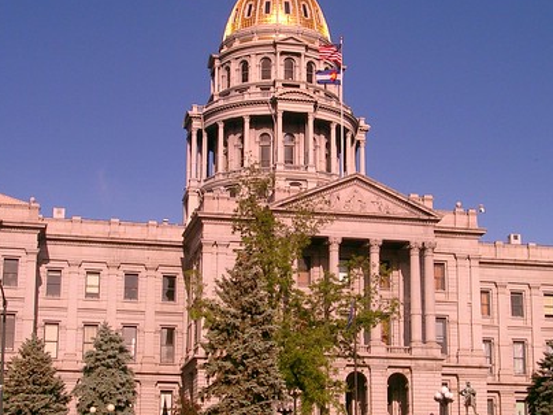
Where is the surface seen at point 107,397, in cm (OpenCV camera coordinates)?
(-1006, 1133, 7652)

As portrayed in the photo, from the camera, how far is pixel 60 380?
7591 centimetres

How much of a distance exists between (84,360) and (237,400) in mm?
21623

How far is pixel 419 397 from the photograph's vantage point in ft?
252

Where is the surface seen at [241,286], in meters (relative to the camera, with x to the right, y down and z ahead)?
(-1.68, 3.84, 61.93)

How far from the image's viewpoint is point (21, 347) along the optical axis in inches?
2974

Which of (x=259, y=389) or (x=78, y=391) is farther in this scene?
(x=78, y=391)

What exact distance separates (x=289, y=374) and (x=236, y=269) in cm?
617

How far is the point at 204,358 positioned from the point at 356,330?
44.8 feet

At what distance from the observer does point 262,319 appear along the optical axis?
61117 millimetres

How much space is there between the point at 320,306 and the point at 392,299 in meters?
9.54

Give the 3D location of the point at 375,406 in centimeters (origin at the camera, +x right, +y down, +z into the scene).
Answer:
(589, 1178, 7582)

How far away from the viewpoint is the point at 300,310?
66.7 m

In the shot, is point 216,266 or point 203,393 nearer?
point 203,393

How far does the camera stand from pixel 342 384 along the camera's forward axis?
67.1 m

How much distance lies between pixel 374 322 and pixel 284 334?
257 inches

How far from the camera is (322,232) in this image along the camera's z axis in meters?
78.9

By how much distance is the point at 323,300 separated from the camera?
6781 centimetres

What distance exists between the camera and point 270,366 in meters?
60.4

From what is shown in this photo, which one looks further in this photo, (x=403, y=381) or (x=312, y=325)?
(x=403, y=381)

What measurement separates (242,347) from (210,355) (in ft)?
13.3
